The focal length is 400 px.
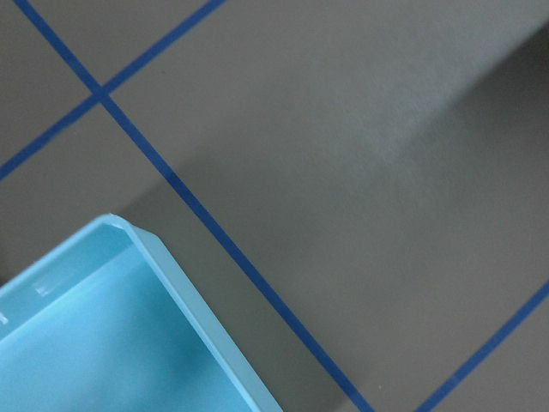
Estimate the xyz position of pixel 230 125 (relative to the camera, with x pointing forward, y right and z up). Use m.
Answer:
(0.382, -0.043, 0.076)

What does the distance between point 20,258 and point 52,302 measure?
0.165 ft

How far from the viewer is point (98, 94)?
377 mm

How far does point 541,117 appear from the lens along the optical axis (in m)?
0.40

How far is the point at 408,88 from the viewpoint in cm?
39.7

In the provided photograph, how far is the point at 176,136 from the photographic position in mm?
378

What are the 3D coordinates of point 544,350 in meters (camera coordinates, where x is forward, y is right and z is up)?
(0.381, 0.261, -0.142)

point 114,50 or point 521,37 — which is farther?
point 521,37

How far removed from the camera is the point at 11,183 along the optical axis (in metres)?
0.36

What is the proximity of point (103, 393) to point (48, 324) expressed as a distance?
7.8 cm

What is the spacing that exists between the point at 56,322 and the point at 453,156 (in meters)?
0.41

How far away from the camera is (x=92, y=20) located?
15.13 inches

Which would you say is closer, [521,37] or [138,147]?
[138,147]

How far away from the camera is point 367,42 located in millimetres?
398

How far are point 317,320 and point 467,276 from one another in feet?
0.50

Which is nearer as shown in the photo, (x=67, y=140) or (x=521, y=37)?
(x=67, y=140)

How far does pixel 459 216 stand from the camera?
0.39m

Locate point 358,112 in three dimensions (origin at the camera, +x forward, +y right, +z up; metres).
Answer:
(0.391, 0.083, 0.091)

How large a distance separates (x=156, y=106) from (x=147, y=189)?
0.08m

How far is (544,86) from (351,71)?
20.2cm

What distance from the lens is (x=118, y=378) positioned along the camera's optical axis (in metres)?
0.35
